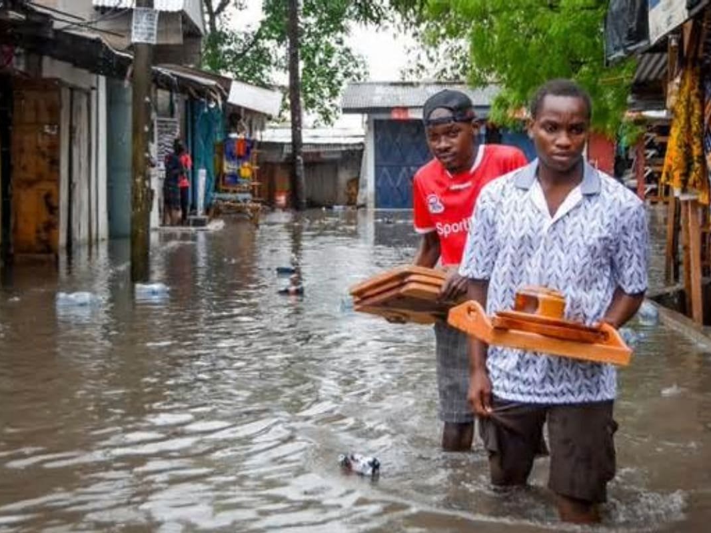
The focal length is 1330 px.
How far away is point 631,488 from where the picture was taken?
19.0 ft

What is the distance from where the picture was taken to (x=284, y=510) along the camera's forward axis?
5495mm

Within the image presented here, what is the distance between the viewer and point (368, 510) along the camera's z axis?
546 centimetres

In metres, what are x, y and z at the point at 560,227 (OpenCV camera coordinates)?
(0.72, -0.14, 4.68)

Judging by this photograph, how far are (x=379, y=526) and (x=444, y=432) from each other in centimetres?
126

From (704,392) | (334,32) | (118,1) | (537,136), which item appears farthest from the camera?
(334,32)

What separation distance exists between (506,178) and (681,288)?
28.6ft

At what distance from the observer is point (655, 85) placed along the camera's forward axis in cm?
1535

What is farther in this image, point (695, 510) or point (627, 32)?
point (627, 32)

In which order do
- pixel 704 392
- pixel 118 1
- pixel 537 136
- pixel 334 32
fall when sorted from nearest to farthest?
pixel 537 136
pixel 704 392
pixel 118 1
pixel 334 32

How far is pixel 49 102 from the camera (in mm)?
17143

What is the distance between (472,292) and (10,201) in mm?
13231

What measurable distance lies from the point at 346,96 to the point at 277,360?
1207 inches

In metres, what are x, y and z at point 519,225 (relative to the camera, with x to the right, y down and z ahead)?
(0.59, -0.15, 4.75)

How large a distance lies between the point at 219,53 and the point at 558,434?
39256mm

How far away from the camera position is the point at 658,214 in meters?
33.1

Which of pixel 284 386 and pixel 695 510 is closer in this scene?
pixel 695 510

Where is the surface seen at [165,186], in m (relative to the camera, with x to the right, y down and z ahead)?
(-3.81, -1.60, 26.69)

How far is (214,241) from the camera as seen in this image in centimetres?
2257

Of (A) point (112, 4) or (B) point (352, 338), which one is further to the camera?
(A) point (112, 4)

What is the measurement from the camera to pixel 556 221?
4.68 metres

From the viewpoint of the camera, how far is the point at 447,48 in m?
26.1

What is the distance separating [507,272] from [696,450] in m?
2.28
